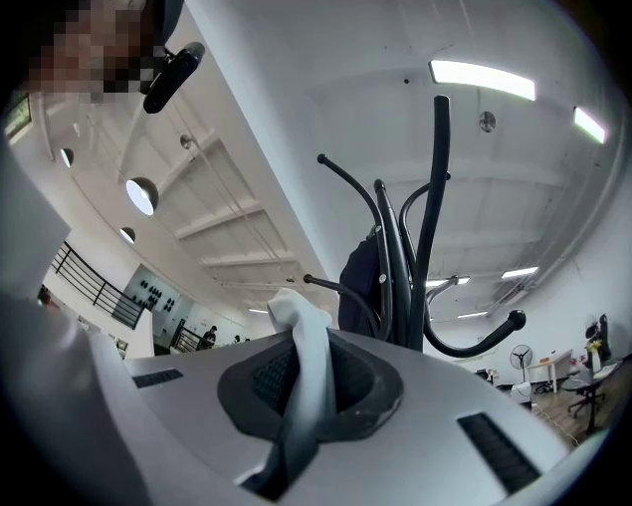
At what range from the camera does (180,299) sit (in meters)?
5.05

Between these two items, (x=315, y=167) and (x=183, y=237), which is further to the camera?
(x=183, y=237)

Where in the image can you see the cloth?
[306,337]

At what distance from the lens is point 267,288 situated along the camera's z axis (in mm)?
5202

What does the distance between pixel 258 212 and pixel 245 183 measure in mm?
703

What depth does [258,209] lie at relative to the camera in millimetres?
2849

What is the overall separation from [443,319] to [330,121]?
22.410 feet

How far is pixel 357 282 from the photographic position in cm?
23.5

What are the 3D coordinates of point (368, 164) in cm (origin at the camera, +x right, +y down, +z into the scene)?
(78.5, -131.7, 200.0)

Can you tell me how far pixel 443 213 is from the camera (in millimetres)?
2205

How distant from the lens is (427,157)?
168.2 centimetres

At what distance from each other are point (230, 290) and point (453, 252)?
781.2cm

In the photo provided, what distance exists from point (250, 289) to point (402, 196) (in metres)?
5.67

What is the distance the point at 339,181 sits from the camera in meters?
2.28

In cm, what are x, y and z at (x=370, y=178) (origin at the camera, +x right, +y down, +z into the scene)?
(85.6, -116.5, 215.2)

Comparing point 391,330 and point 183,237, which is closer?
point 391,330

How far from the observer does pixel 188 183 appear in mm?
2663

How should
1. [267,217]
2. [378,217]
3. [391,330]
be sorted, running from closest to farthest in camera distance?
[391,330], [378,217], [267,217]
